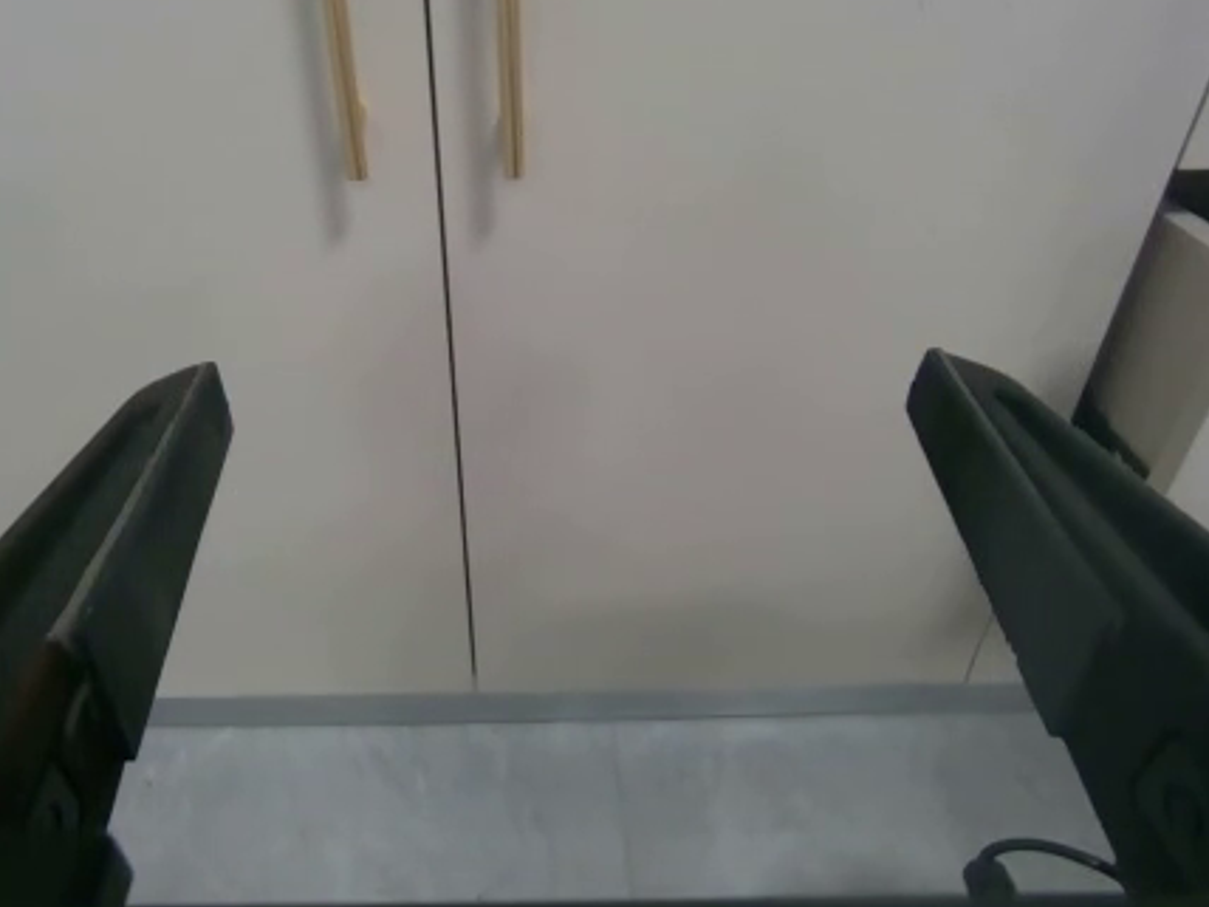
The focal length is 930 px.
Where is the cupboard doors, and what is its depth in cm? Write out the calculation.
Position in the image: (738, 334)
Opposite edges: (453, 299), (1114, 299)
Size in the image = 1114 - 453 = 661 px
True size ≈ 39.1 cm
Distance from the camera = focal length × true size / size in the image = 930 × 39.1 / 661 = 55.0 cm
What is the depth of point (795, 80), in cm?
46.1
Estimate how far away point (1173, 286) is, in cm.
50.4
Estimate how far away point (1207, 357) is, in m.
0.48
